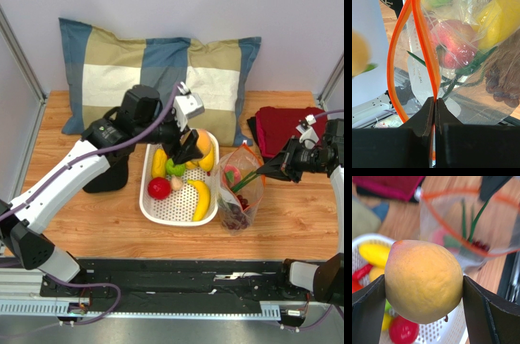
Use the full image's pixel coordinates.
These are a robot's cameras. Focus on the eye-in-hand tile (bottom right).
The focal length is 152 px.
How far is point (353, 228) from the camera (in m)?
0.396
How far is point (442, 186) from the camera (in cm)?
54.0
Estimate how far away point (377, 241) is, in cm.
39.8
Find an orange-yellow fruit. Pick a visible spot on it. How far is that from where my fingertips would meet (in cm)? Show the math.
Where the fingertips would meet: at (425, 280), depth ≈ 14.9 cm
Orange-yellow fruit: at (424, 281), depth ≈ 12.0 cm
Ahead = object depth − fingertip depth = 12.0 − 14.9 = -2.9 cm
Right of the fingertips ≈ -0.1 cm
Down from the fingertips ≈ -0.3 cm
Total distance = √(ahead² + right² + down²) = √((-2.9)² + (-0.1)² + (-0.3)²) = 2.9 cm
